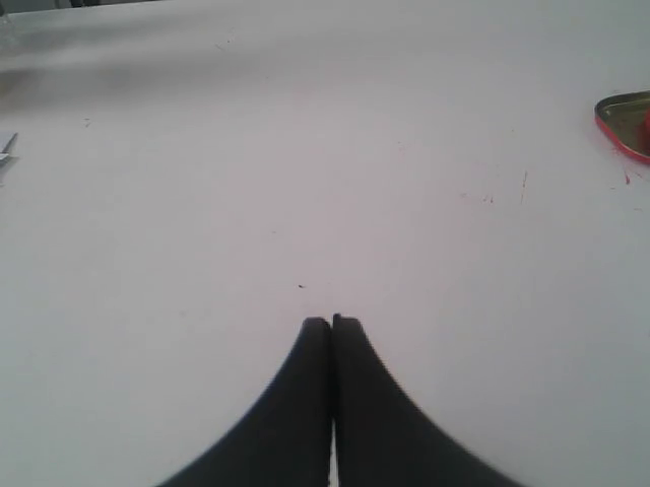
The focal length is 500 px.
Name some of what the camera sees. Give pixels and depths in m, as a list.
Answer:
- tin lid [627,122]: 0.379 m

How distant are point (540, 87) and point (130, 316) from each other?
374 millimetres

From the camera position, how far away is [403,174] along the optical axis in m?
0.366

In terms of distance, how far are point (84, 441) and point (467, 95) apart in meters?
0.376

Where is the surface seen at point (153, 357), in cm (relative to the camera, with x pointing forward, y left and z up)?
(27.0, 9.1, -7.3)

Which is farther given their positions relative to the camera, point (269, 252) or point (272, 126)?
point (272, 126)

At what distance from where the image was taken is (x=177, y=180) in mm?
384

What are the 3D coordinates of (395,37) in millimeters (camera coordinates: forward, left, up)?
(537, -77, 197)

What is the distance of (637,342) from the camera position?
0.829ft

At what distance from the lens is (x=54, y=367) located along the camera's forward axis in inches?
10.65

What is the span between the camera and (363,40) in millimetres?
541

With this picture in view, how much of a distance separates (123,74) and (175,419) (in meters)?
0.403

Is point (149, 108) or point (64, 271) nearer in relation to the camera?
point (64, 271)

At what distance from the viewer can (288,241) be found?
1.064 feet

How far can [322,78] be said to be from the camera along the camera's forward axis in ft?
1.595

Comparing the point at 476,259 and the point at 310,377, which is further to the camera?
the point at 476,259

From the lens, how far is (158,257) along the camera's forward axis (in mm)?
325

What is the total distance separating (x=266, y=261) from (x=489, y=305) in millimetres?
134
